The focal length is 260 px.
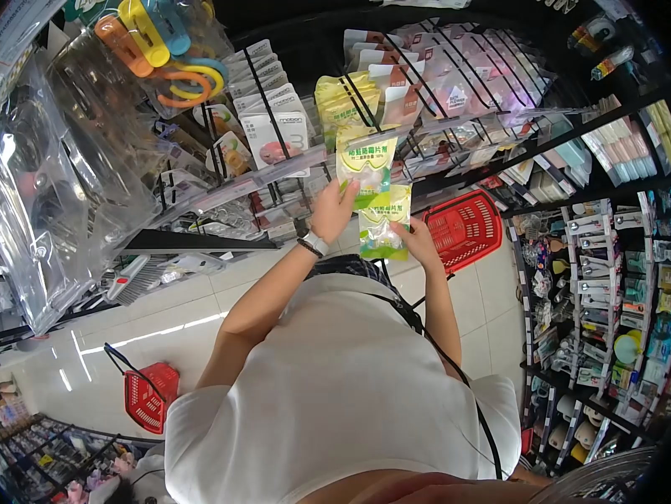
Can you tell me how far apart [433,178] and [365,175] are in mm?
1093

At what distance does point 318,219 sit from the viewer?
0.416 meters

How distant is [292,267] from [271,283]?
0.042 m

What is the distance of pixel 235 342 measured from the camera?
1.104ft

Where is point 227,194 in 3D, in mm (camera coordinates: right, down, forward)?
(-150, -82, 334)

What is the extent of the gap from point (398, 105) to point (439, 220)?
1.254 meters

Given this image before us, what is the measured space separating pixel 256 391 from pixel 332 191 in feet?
1.027

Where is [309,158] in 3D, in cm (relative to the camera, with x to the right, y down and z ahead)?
(-3.4, -12.6, 33.1)

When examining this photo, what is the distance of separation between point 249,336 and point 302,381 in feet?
0.550

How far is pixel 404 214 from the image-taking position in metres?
0.514

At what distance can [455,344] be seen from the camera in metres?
0.436

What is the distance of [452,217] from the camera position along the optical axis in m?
1.556

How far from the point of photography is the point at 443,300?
46.4 centimetres

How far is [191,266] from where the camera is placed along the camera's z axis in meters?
0.855

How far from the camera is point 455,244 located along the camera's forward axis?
4.968 ft

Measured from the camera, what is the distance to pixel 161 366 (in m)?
1.423

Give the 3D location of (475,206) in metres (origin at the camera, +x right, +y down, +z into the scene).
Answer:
(0.825, -0.261, 1.338)

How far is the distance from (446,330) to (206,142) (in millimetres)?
614
